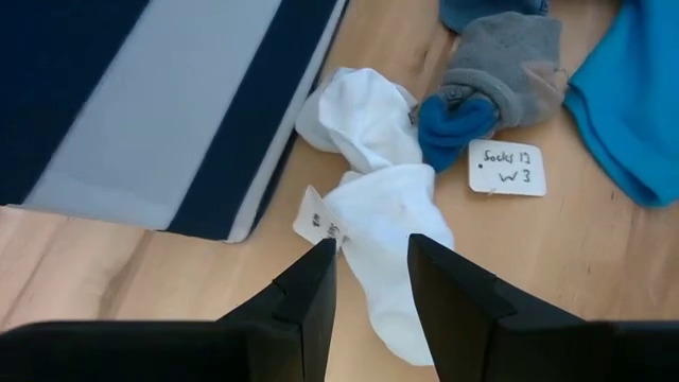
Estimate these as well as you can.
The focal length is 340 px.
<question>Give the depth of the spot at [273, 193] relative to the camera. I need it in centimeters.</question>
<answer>25.9 centimeters</answer>
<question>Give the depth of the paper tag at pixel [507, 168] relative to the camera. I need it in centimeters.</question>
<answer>22.9 centimeters</answer>
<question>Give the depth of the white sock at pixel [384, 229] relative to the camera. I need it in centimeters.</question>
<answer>19.9 centimeters</answer>
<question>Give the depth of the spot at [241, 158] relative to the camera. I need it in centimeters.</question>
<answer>20.4 centimeters</answer>
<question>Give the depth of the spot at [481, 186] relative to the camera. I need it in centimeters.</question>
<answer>22.8 centimeters</answer>
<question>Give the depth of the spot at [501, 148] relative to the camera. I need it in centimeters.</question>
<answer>23.2 centimeters</answer>
